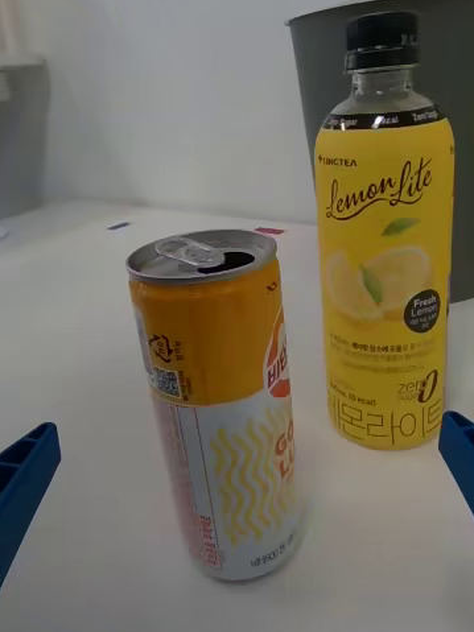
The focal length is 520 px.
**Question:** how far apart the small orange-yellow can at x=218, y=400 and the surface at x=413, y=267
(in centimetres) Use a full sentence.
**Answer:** The surface at x=413, y=267 lies at a distance from the small orange-yellow can at x=218, y=400 of about 11 centimetres.

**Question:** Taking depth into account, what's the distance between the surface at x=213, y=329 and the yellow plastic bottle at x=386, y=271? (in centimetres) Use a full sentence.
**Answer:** In the real scene, the surface at x=213, y=329 and the yellow plastic bottle at x=386, y=271 are separated by 10 centimetres, point to point.

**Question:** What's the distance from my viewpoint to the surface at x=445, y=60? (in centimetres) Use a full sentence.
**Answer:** The surface at x=445, y=60 appears at a camera distance of 32 centimetres.

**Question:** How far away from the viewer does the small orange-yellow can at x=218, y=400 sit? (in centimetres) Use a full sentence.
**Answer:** From the lens, the small orange-yellow can at x=218, y=400 is about 17 centimetres away.

